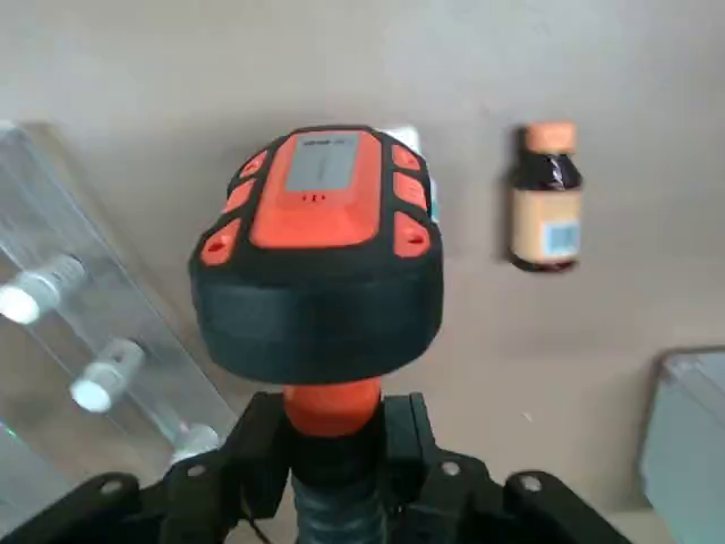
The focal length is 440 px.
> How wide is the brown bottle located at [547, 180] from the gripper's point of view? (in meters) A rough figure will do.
Approximately 0.04 m.
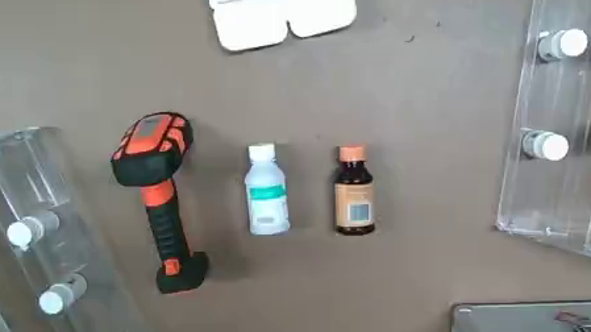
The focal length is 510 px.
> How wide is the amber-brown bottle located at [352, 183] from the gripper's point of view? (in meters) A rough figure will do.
Approximately 0.04 m.
